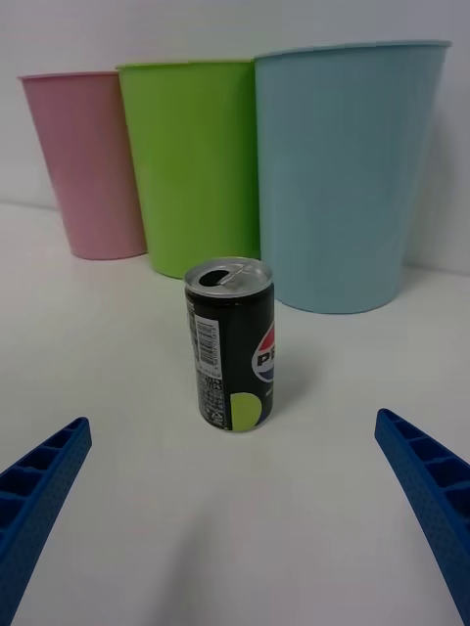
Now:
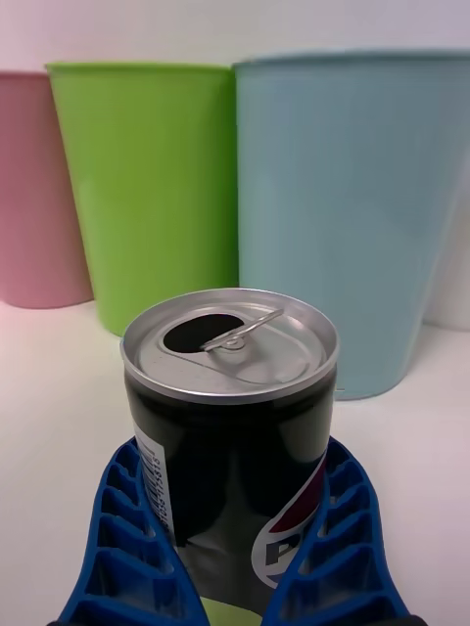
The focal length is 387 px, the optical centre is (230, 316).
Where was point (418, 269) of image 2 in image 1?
[391, 206]
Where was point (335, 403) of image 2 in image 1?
[333, 316]
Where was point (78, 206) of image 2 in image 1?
[138, 174]
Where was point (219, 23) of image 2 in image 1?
[245, 26]
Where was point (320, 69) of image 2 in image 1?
[308, 62]
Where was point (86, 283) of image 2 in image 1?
[141, 239]
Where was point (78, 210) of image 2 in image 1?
[138, 177]
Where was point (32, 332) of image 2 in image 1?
[101, 276]
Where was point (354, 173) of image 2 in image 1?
[336, 133]
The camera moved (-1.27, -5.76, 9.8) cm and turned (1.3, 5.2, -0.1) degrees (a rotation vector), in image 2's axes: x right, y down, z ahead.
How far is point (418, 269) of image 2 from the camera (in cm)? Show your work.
Match in image 1: (391, 206)
Lens distortion: small
Corrected for the turn = (391, 206) rotated by (-1.3, -5.2, 0.1) degrees = (351, 219)
Parallax in x = 351 - 418 = -67 px
Pixels from centre = 351 - 230 = 121 px
Depth = (focal length * move right - pixels from centre * move ahead) / parallax = (387 * (-1.27) - 121 * 9.8) / (-67) = (-491.49 - 1185.8) / (-67) = -1677.29 / (-67) = 25.0 cm
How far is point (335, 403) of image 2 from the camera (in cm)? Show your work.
Match in image 1: (333, 316)
Lens distortion: small
Corrected for the turn = (333, 316) rotated by (-1.3, -5.2, 0.1) degrees = (296, 325)
Parallax in y = 325 - 403 = -78 px
Pixels from centre = 325 - 316 = 9 px
Depth = (focal length * move down - pixels from centre * move ahead) / parallax = (387 * (-5.76) - 9 * 9.8) / (-78) = (-2229.12 - 88.2) / (-78) = -2317.32 / (-78) = 29.7 cm
